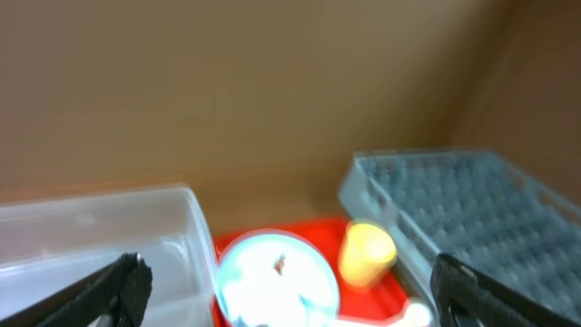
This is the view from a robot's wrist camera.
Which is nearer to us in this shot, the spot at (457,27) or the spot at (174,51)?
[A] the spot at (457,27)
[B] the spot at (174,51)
B
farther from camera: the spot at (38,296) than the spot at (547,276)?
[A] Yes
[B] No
B
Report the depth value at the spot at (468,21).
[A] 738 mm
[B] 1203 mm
A
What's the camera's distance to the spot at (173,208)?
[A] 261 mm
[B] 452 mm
B
